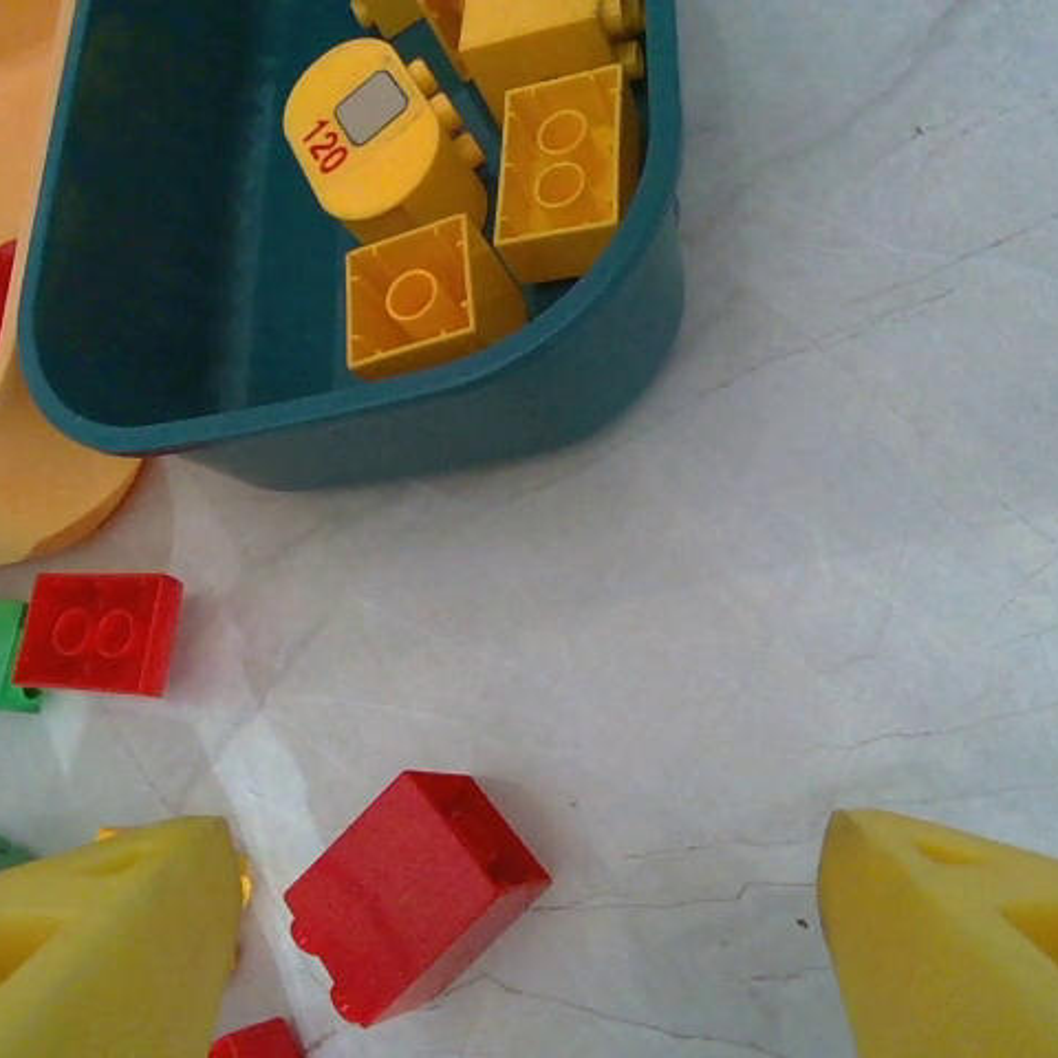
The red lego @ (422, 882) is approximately 46 mm in width.
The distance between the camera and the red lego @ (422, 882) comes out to 168 mm.
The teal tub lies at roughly 253 mm from the camera.
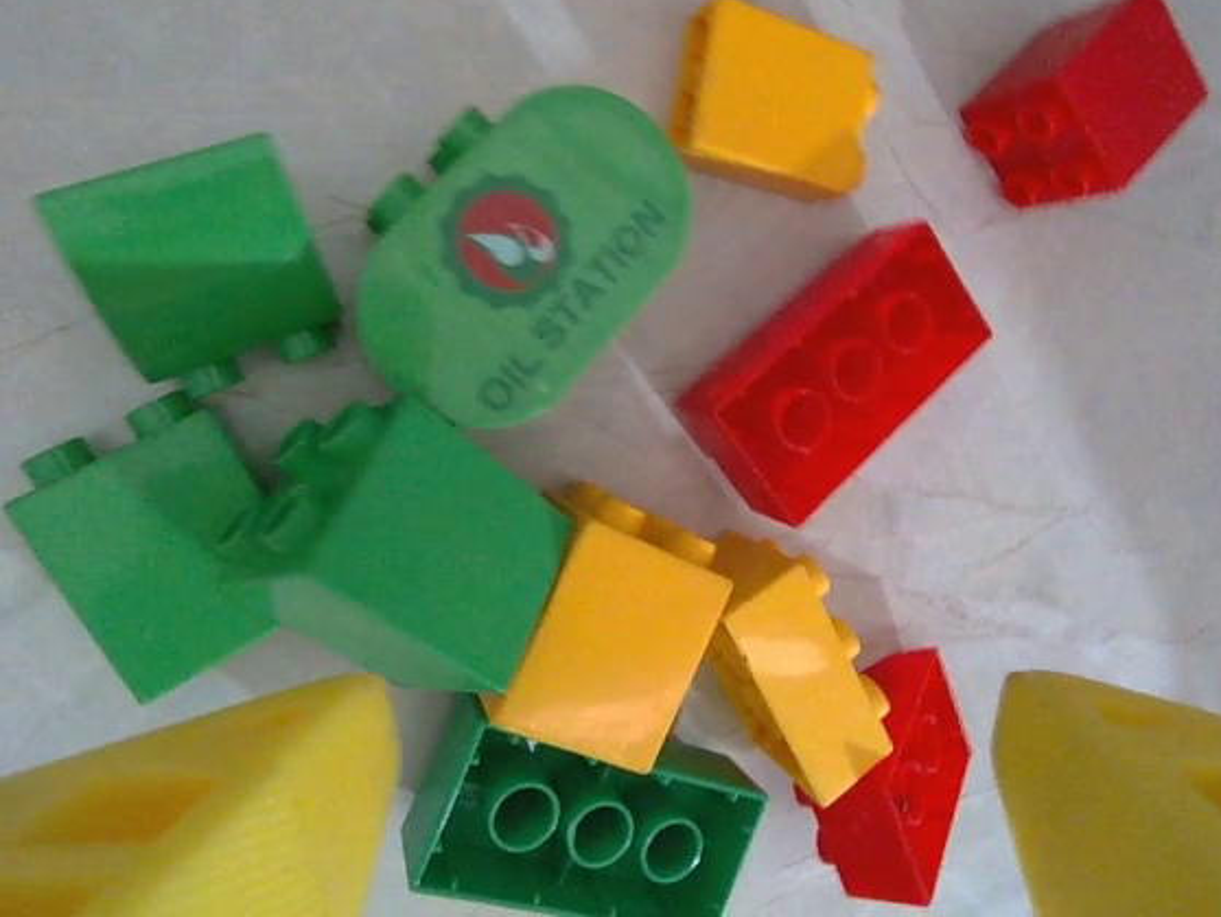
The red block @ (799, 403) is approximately 35 mm in width.
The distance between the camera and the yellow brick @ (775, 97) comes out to 175 mm.
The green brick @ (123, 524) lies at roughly 135 mm from the camera.
